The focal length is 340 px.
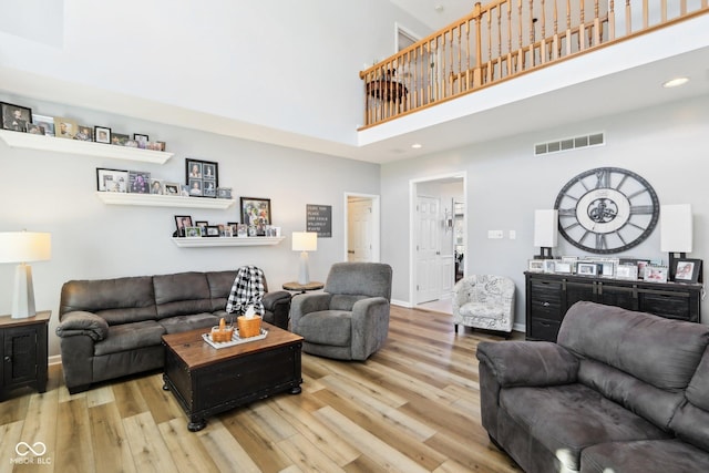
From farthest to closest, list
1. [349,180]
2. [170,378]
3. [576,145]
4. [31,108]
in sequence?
[349,180] → [576,145] → [31,108] → [170,378]

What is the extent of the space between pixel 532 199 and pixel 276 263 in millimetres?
3724

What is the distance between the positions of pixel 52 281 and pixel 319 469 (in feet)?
11.2

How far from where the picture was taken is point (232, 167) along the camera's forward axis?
464cm

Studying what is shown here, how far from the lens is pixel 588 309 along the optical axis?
218 centimetres

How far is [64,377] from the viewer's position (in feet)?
9.38

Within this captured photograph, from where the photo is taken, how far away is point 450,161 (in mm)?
5406

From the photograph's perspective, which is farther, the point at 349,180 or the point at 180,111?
the point at 349,180

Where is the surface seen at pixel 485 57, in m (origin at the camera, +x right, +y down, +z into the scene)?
(2.66, -3.64, 6.80)

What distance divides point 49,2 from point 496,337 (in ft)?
19.1

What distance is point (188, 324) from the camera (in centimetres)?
339

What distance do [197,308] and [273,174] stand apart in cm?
221

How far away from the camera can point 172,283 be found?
385cm

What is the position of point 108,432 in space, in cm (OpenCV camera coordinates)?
(-166, 132, 226)

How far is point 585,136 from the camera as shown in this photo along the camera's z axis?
403 centimetres

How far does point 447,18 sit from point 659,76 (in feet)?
14.7

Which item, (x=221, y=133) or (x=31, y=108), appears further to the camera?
(x=221, y=133)

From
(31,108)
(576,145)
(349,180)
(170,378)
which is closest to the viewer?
(170,378)

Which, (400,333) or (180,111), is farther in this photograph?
(400,333)

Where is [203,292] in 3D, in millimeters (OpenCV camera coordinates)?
(-1809, 676, 4008)

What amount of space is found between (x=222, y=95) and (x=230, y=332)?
268cm

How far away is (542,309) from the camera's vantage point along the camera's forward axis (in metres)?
3.99

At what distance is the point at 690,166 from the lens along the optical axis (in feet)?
11.1
